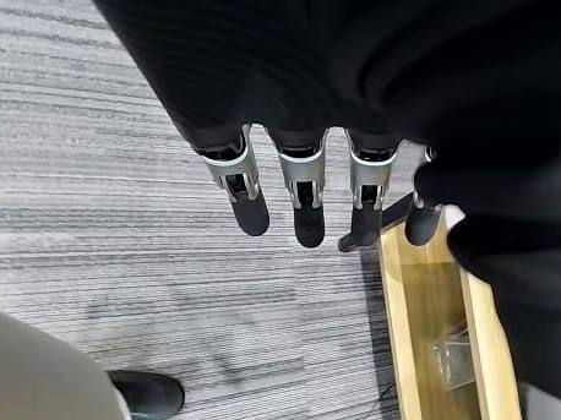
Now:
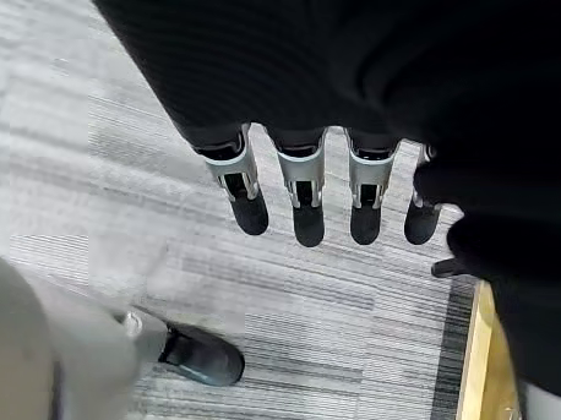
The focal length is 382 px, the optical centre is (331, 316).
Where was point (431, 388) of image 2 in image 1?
[370, 353]
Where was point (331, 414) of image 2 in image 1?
[285, 407]
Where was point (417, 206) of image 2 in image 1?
on the gripper
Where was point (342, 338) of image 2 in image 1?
[273, 334]
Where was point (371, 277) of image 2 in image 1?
[285, 269]
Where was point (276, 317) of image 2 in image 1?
[202, 334]
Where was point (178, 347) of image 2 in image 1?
hidden
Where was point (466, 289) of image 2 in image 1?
[373, 255]
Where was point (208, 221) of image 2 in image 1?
[100, 260]
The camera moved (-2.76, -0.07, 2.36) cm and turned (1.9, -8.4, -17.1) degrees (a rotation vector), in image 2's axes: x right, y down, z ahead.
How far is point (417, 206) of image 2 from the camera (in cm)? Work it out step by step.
In image 1: it moves with the camera, so can't triangulate
Depth by eye ~ 17.2 cm
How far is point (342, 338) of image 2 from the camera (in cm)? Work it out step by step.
In image 1: (273, 334)
Lens distortion: small
With the camera's turn undone = (273, 334) rotated by (-1.9, 8.4, 17.1) degrees = (324, 337)
Disparity in x = 324 - 342 = -18 px
Pixels from centre = 324 - 331 = -7 px
Depth = (focal length * move right - pixels from centre * move ahead) / disparity = (382 * (-2.76) - (-7) * 2.36) / (-18) = (-1054.32 - (-16.52)) / (-18) = -1037.8 / (-18) = 57.7 cm
